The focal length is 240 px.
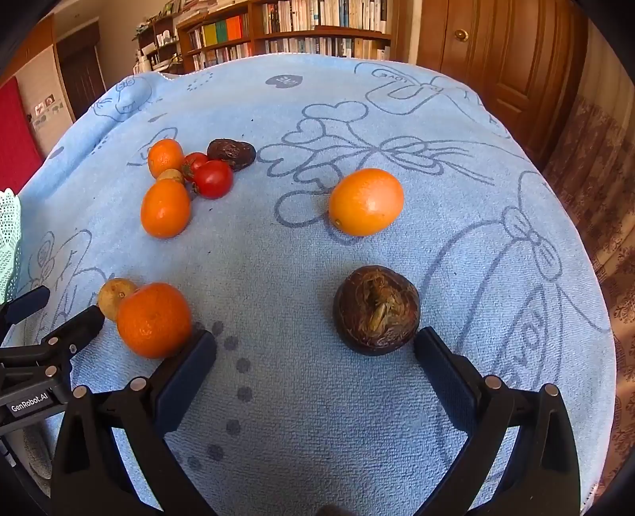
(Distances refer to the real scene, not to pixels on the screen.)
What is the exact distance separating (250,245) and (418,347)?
10.5cm

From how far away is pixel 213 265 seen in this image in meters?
0.13

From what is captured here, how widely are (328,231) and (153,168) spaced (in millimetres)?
157

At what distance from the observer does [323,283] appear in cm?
12.5

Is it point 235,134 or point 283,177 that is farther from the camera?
point 235,134

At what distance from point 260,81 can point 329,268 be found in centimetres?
37.6

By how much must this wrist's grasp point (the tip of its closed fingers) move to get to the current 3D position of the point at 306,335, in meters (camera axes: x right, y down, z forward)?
(-0.005, -0.003, -0.019)

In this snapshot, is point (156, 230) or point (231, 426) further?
point (156, 230)

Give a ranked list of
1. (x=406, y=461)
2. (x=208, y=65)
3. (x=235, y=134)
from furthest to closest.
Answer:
(x=208, y=65) > (x=235, y=134) > (x=406, y=461)

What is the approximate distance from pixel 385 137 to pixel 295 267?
163mm

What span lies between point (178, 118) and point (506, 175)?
41.2 cm

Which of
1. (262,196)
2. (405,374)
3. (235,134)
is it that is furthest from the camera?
(235,134)

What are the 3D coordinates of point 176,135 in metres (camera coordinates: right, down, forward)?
(-0.168, -0.153, 0.232)

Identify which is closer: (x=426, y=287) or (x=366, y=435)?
(x=366, y=435)

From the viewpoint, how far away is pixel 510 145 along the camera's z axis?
229mm

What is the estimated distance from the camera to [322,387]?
95 mm

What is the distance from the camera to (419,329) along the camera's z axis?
10.9 centimetres

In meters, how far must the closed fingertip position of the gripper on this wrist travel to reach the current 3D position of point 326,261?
0.04

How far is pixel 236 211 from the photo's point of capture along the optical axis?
155 mm

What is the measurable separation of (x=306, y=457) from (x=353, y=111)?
0.987 ft

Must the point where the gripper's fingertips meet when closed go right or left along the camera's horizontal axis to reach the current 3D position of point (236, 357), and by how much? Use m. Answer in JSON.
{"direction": "left", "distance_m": 0.037}

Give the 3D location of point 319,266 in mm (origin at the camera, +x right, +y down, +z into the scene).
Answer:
(2, 3, 131)

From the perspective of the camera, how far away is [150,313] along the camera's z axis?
84 mm

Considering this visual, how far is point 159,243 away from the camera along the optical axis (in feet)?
0.47

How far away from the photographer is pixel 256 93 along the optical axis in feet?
0.94

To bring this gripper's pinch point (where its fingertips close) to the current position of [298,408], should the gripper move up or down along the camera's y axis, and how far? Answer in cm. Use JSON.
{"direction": "down", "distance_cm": 2.5}

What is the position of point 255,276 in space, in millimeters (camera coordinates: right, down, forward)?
(-32, 8, 128)
